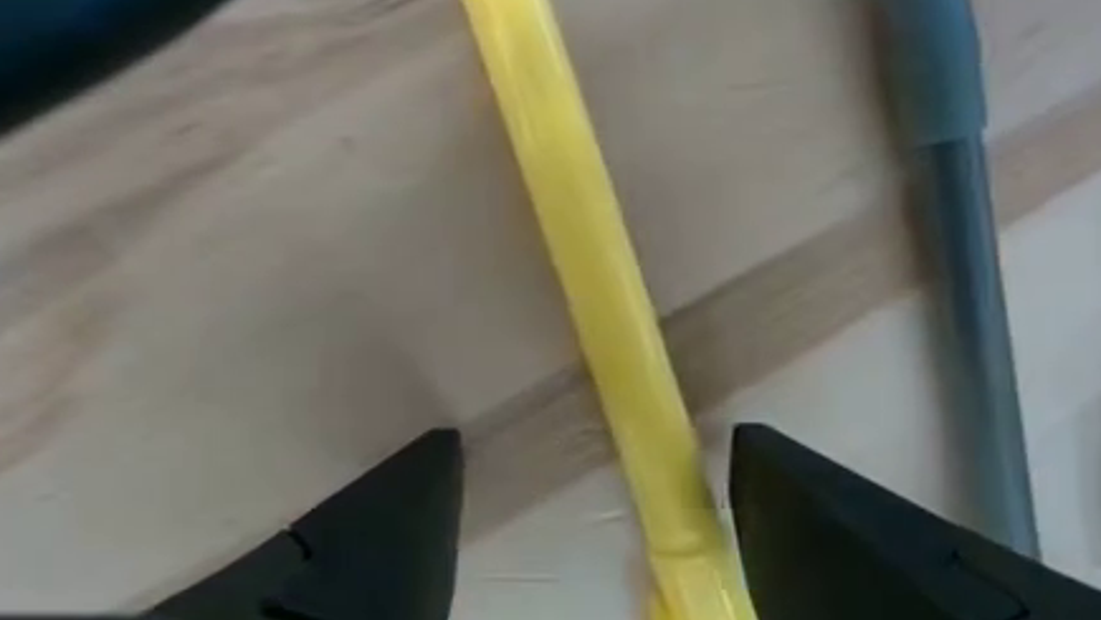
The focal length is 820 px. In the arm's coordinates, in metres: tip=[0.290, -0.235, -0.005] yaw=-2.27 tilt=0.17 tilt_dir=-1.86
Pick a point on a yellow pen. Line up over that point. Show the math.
Yellow pen: pixel (583, 266)
Where the gripper would land: (594, 457)
Error right in the image ≈ -0.003 m
Error up in the image ≈ 0.029 m
Image right, in the arm's axes = (cos(yaw), sin(yaw)) = (cos(-2.27), sin(-2.27)) = (-0.644, -0.765)
Image up, in the arm's axes = (-sin(yaw), cos(yaw)) = (0.765, -0.644)
Move = error right * image right + error up * image up = -0.003 * (-0.644, -0.765) + 0.029 * (0.765, -0.644) = (0.024, -0.016) m
New position = tip + move = (0.290, -0.235) + (0.024, -0.016) = (0.314, -0.251) m
Distance to move = sqrt(0.024^2 + (-0.016)^2) = 0.029 m
Already lined up (within 0.02 m)? 0.029 >= 0.02, so no
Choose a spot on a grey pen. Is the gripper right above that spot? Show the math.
Grey pen: pixel (950, 165)
Where the gripper would land: (594, 457)
Error right in the image ≈ 0.046 m
Error up in the image ≈ 0.040 m
Image right, in the arm's axes = (cos(yaw), sin(yaw)) = (cos(-2.27), sin(-2.27)) = (-0.644, -0.765)
Image up, in the arm's axes = (-sin(yaw), cos(yaw)) = (0.765, -0.644)
Move = error right * image right + error up * image up = 0.046 * (-0.644, -0.765) + 0.040 * (0.765, -0.644) = (0.001, -0.061) m
New position = tip + move = (0.290, -0.235) + (0.001, -0.061) = (0.291, -0.296) m
Distance to move = sqrt(0.001^2 + (-0.061)^2) = 0.061 m
Lined up (within 0.02 m)? 0.061 >= 0.02, so no
